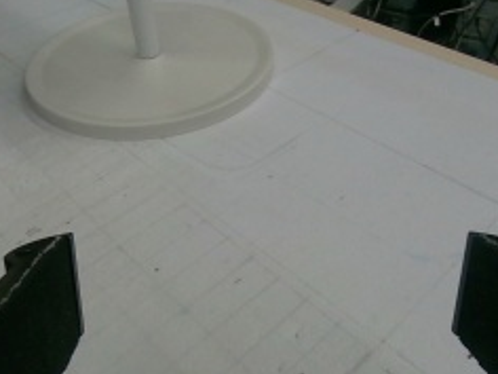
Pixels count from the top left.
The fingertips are 104 millimeters off the table.
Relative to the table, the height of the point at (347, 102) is 0 millimeters.
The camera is 192 millimeters above the table.
